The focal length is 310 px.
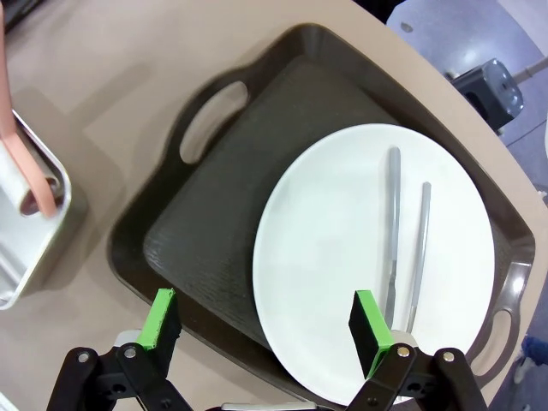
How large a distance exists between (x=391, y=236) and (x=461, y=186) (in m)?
0.10

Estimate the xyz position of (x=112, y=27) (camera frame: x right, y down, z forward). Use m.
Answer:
(-0.170, -0.192, 0.256)

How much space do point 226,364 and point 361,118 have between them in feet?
0.86

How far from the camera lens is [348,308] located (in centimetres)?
26.4

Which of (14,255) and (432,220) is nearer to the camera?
(14,255)

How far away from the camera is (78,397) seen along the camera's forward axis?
65 mm

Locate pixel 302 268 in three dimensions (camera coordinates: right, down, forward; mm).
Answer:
(23, 48, 257)

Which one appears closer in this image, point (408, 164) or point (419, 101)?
point (408, 164)

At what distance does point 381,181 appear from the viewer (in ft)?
0.94

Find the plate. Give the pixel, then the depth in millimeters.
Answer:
(342, 257), 268 millimeters

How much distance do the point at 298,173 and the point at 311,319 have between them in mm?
124

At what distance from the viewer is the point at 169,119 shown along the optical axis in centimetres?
25.7

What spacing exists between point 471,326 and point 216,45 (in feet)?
1.31

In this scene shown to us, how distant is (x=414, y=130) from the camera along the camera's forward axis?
0.994 feet

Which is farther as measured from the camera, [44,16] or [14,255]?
[44,16]

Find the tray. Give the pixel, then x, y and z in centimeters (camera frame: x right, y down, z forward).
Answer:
(232, 206), at (-3.5, -0.4, 25.8)

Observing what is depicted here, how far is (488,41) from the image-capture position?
4.964 feet

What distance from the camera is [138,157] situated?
9.78 inches

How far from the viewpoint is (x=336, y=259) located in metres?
0.27
